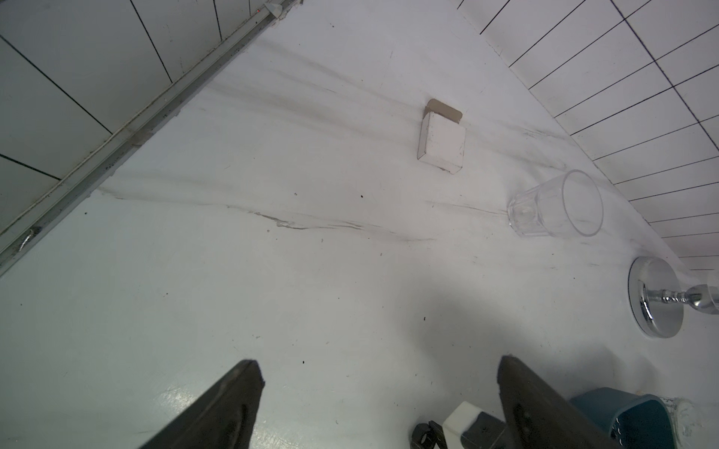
In this image, the depth of the spot at pixel (x=463, y=273) is roughly 34.7 centimeters.
The image puts the spot at pixel (x=437, y=241) at a depth of 33.9 centimeters.
The camera sees the spot at pixel (x=231, y=336) at a depth of 23.7 centimeters.
The vector from the spot at pixel (x=463, y=273) to the spot at pixel (x=112, y=398) has a length of 37.1 centimeters.
The spot at pixel (x=106, y=387) lies at roughly 20.1 centimeters from the camera.
The spot at pixel (x=137, y=170) sits 22.9 centimeters from the camera.
